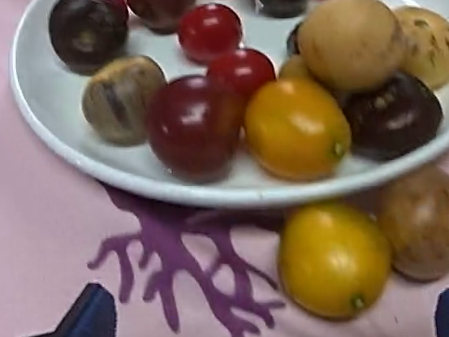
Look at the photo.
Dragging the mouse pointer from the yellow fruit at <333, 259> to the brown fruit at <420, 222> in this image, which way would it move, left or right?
right
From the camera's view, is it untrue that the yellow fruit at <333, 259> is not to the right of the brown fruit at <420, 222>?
no
